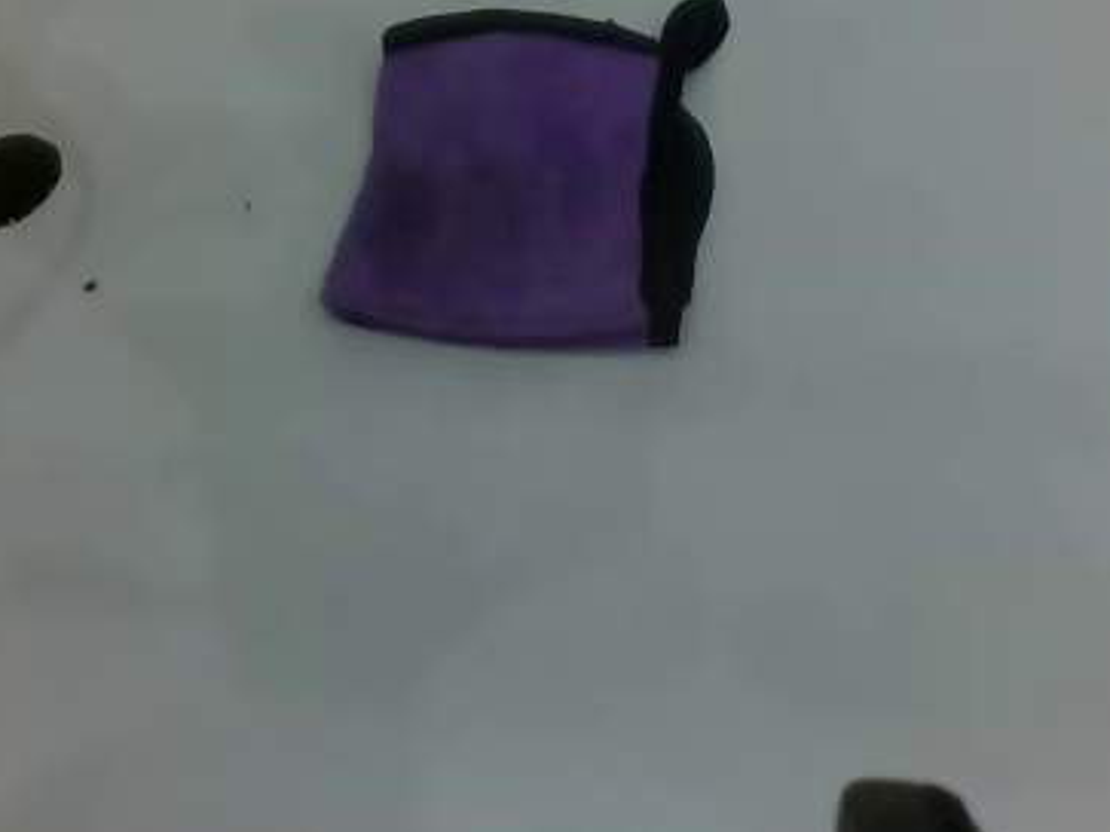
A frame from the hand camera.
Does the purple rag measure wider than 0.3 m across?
No
